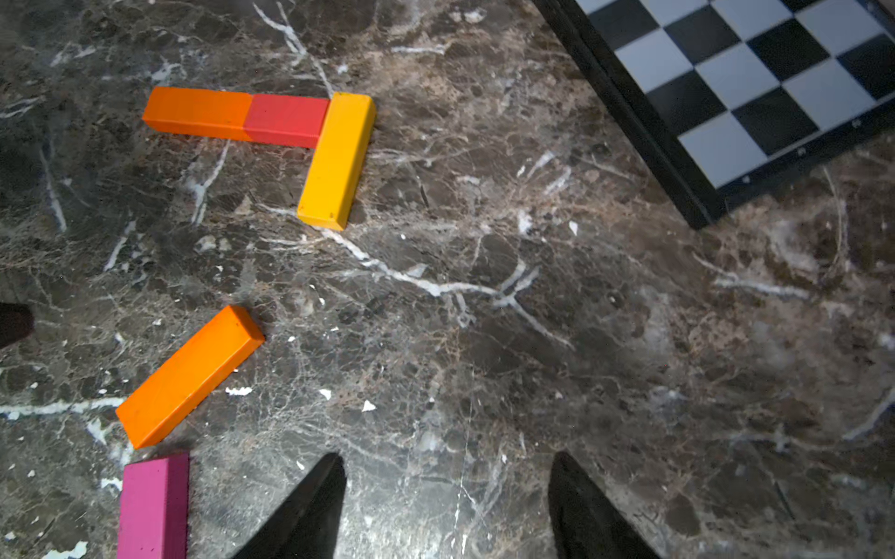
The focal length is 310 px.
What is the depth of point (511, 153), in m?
0.216
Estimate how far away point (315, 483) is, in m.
0.079
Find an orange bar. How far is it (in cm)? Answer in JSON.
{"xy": [199, 113], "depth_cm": 23.5}
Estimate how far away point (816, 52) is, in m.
0.177
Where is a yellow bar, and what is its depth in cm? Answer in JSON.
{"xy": [336, 160], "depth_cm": 21.3}
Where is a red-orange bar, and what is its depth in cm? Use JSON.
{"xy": [285, 121], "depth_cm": 22.4}
